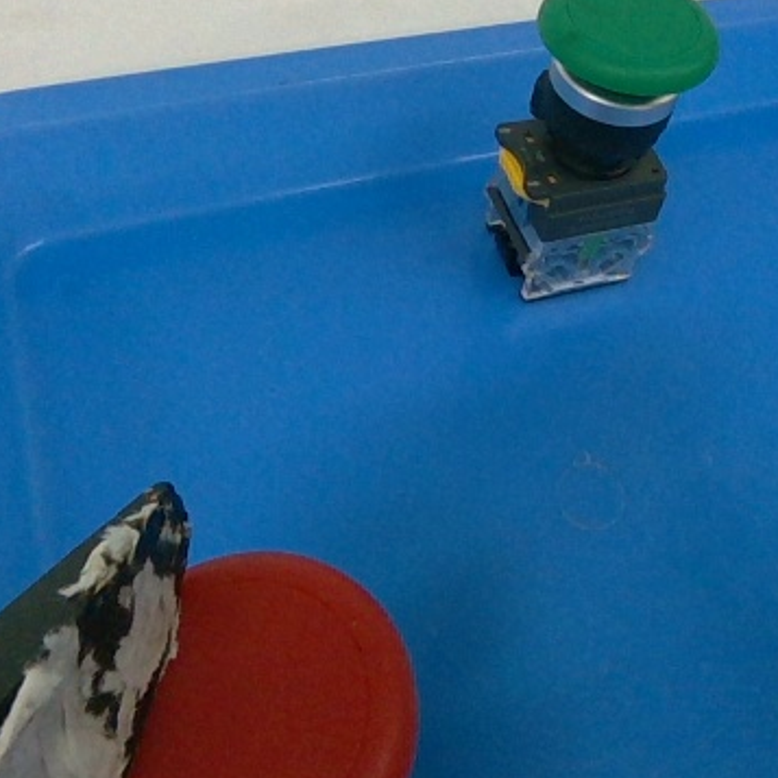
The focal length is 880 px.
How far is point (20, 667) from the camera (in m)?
0.07
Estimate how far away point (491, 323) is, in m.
0.22
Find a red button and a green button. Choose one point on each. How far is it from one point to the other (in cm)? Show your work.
Red button: at (286, 707), depth ≈ 9.4 cm
Green button: at (624, 31), depth ≈ 17.7 cm
Gap in the image plane ≈ 11.2 cm
Depth gap = 17.7 - 9.4 = 8.3 cm
Straight-line distance = √(gap in the image plane² + depth gap²) = √(11.2² + 8.3²) = 13.9 cm
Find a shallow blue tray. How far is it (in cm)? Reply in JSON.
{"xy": [620, 502], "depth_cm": 19.8}
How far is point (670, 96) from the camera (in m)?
0.18
